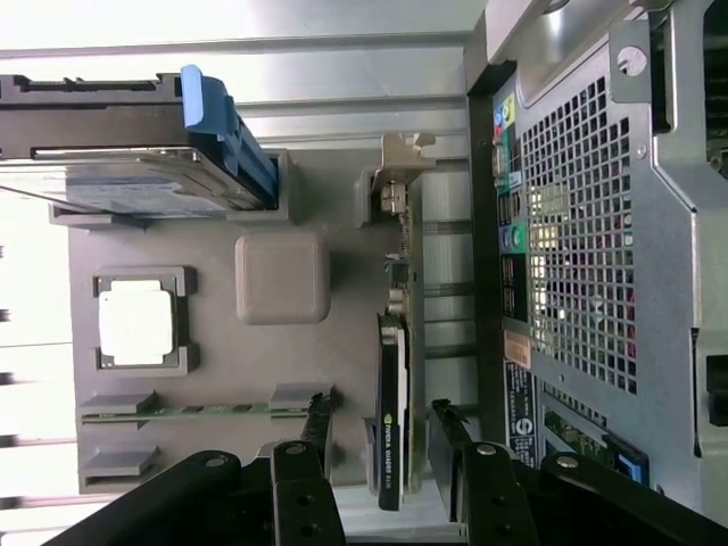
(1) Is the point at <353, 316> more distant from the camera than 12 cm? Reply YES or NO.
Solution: YES
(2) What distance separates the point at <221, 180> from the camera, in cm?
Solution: Maybe 17 cm.
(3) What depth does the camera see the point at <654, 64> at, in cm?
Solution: Estimated at 14 cm.
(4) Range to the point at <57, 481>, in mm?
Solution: The camera is 283 mm from the point at <57, 481>.
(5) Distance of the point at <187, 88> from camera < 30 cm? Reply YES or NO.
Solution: YES
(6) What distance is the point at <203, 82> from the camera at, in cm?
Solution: Around 12 cm.
